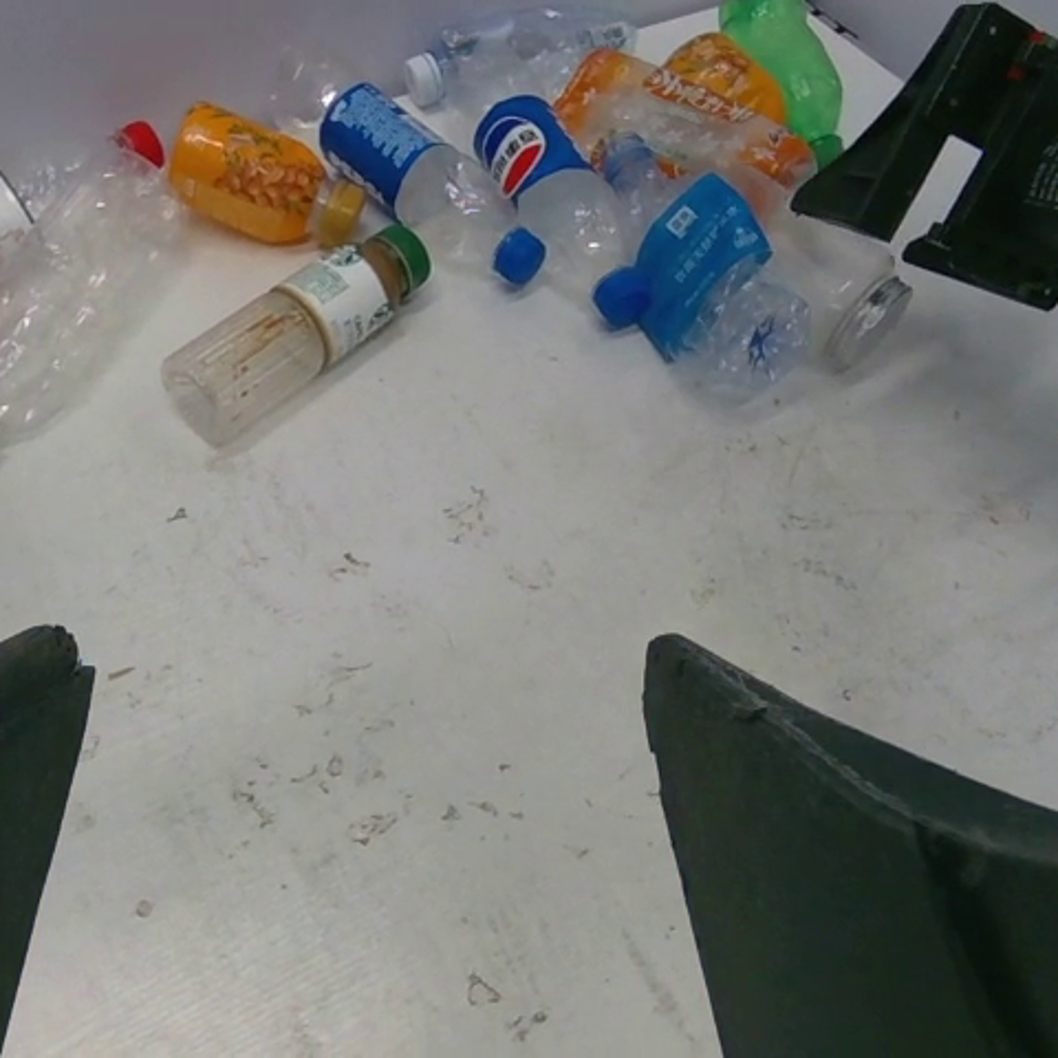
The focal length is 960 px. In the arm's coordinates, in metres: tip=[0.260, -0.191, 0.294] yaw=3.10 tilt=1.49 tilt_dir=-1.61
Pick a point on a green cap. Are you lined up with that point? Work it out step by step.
Green cap: pixel (393, 236)
Where the gripper would land if lowered straight down: (352, 979)
Gap right in the picture ≈ 0.009 m
Gap up in the picture ≈ 0.387 m
Picture right, in the arm's axes = (cos(yaw), sin(yaw)) = (cos(3.10), sin(3.10)) = (-0.999, 0.042)
Picture up, in the arm's axes = (-sin(yaw), cos(yaw)) = (-0.042, -0.999)
Move = gap right × picture right + gap up × picture up = 0.009 × (-0.999, 0.042) + 0.387 × (-0.042, -0.999) = (-0.025, -0.386) m
New position = tip + move = (0.260, -0.191) + (-0.025, -0.386) = (0.235, -0.577) m
Length of the move = √((-0.025)² + (-0.386)²) = 0.387 m
Lined up (within 0.02 m)? 0.387 ≥ 0.02, so no
